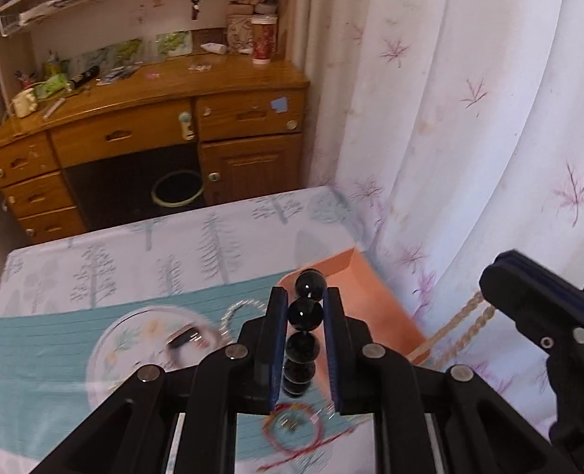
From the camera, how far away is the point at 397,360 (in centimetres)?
7.3

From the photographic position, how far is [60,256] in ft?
1.305

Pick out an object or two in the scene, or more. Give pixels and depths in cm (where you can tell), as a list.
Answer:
- red cord bracelet (295,432)
- wooden desk (149,132): 76.4 cm
- pearl bracelet (243,314)
- orange box (371,297): 39.6 cm
- chain (474,328)
- pink watch (184,340): 33.9 cm

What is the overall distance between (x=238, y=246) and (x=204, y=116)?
1.746 ft

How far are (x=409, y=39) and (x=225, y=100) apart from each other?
0.546 metres

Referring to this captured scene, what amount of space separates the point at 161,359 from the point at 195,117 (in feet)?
2.286

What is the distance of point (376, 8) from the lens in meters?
0.425

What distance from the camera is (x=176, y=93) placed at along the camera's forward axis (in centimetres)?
70.3

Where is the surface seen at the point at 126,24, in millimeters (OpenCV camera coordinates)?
(-732, -883, 841)

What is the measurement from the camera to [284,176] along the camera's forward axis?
1048mm

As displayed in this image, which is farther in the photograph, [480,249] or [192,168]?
[192,168]

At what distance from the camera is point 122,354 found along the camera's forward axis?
0.314m

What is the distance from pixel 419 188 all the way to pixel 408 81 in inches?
7.95

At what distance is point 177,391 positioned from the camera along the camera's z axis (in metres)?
0.067

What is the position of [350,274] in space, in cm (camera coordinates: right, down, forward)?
(8.5, 5.6, 42.2)

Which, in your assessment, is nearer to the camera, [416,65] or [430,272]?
[416,65]

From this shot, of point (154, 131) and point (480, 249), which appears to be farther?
point (154, 131)

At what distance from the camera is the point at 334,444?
0.867 feet
